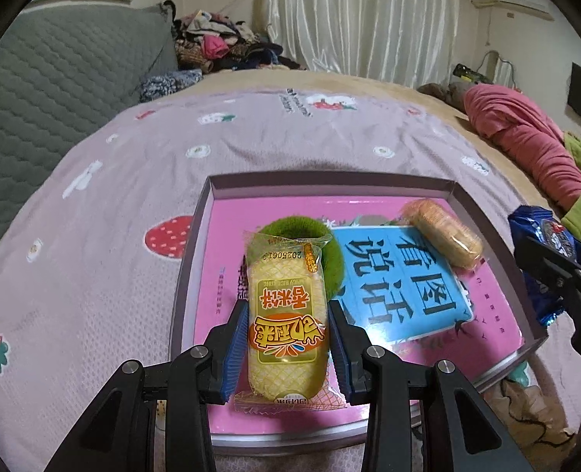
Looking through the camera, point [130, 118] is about 44.6 centimetres away.
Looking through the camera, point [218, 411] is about 10.9 centimetres away.
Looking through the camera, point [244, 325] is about 10.5 centimetres away.
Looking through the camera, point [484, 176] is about 33.7 centimetres away.
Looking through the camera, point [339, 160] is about 29.4 centimetres away.
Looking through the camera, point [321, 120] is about 40.8 centimetres away.
